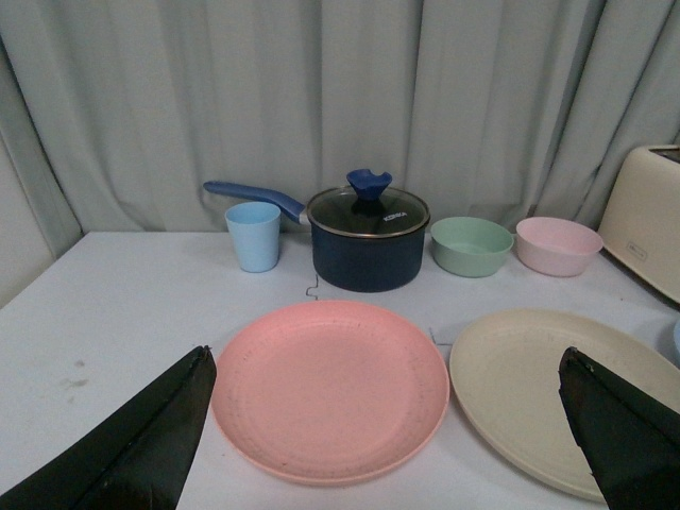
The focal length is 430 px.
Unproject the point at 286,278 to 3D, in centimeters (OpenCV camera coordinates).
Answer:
(-7.5, 2.5, 59.9)

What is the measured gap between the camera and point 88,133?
595mm

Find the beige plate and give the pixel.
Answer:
[530,388]

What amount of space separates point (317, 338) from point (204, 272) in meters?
0.22

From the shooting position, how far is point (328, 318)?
1.650ft

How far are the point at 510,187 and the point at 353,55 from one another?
317 mm

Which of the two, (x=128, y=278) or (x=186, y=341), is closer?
(x=186, y=341)

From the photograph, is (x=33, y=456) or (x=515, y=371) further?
(x=515, y=371)

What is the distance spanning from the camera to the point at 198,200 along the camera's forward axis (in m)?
0.67

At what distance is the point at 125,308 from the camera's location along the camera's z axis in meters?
0.54

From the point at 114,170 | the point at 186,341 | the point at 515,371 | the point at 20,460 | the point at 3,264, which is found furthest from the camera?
the point at 114,170

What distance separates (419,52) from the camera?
0.53 metres

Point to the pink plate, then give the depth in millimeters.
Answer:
(333,388), 427 millimeters

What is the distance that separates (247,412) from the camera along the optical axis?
395mm

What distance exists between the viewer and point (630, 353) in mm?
438

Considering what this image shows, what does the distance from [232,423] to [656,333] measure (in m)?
0.49

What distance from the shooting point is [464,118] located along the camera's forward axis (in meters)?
0.58

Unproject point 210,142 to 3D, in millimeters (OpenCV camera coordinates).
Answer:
(-187, -171, 612)

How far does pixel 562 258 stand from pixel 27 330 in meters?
0.69
